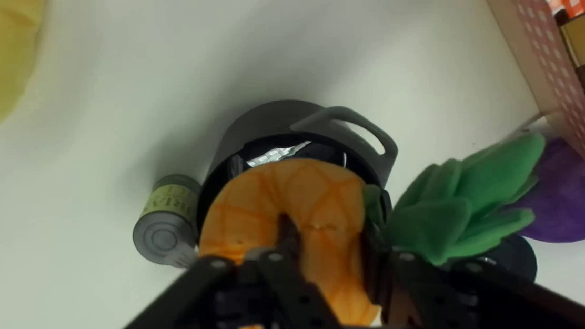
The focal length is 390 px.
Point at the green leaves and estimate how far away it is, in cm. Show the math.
Position in the image: (469, 199)
Opposite edges: (456, 159), (486, 250)
Apparent size = sqrt((486 - 456)^2 + (250 - 159)^2) = 96 px
Real size: about 3.5 cm
Distance = focal length * real size / apparent size = 390 * 3.5 / 96 = 14.2 cm
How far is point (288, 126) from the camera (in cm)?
21.8
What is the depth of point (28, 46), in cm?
23.7
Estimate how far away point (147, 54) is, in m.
0.27
